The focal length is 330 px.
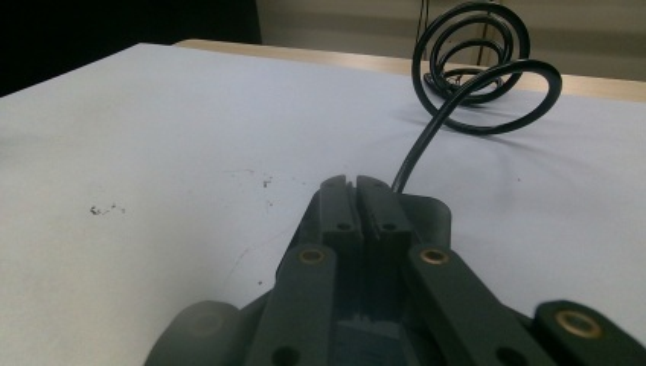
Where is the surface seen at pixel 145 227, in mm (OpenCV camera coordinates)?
(-122, 31, 227)

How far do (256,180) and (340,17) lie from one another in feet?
4.55

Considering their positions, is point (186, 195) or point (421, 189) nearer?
point (421, 189)

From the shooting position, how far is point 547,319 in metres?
0.06

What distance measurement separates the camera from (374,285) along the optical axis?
0.08 meters

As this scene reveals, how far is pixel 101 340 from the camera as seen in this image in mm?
168

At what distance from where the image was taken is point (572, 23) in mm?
1057

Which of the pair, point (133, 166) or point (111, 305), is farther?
point (133, 166)

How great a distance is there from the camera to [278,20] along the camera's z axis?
5.236ft

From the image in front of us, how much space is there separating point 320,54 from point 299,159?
274 millimetres

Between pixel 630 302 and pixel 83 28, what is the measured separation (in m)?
1.08

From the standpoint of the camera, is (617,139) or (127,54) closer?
(617,139)

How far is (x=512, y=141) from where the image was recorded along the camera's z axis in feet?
0.85

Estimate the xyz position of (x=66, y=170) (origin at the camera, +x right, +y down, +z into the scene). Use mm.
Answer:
(-229, -11, 294)

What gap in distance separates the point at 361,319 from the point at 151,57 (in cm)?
56.3

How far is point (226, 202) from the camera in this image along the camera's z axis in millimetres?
239

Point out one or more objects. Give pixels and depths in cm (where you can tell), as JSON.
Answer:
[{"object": "block", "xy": [433, 211], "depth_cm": 12.1}, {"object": "coil", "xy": [473, 69]}]

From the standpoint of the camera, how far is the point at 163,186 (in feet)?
0.86
